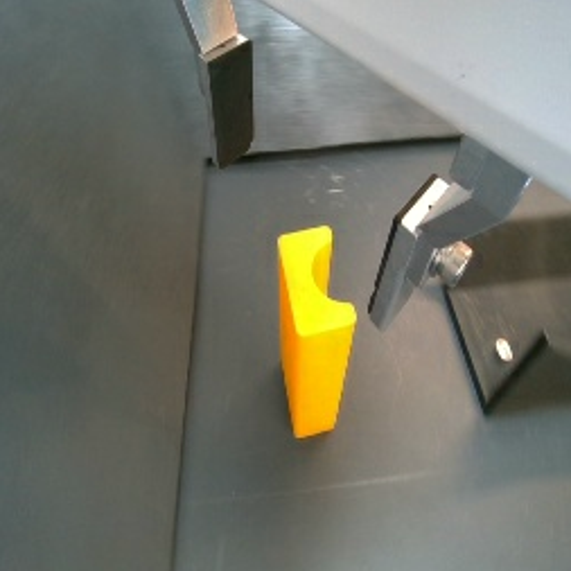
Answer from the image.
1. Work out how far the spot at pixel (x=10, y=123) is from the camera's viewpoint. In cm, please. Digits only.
21.5
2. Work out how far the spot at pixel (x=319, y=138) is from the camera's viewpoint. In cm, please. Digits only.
36.8
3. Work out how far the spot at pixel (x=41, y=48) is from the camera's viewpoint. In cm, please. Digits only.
25.3
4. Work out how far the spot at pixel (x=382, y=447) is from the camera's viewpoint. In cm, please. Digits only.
23.7
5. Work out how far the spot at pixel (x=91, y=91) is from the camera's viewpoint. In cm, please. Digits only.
27.6
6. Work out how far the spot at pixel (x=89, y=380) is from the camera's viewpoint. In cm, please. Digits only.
19.8
